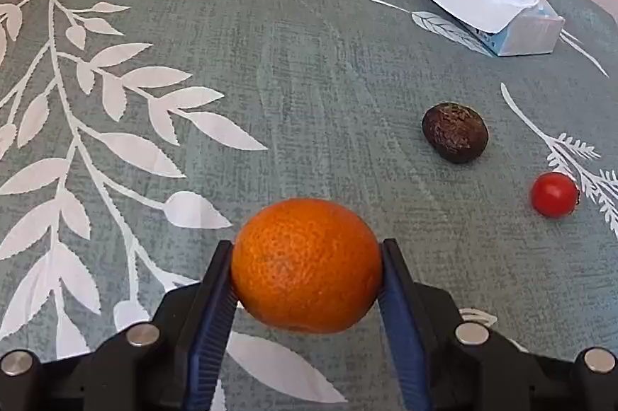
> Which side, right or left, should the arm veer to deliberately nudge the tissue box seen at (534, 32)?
Right
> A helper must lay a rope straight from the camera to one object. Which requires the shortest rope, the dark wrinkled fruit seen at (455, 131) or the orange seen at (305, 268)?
The orange
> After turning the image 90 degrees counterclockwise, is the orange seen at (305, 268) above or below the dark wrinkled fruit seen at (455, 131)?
Below
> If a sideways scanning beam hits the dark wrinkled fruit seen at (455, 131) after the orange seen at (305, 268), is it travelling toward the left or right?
Right
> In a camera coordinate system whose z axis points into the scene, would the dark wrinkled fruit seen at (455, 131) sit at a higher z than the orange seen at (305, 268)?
Yes
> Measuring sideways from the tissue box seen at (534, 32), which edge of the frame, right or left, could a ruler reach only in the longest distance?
Left
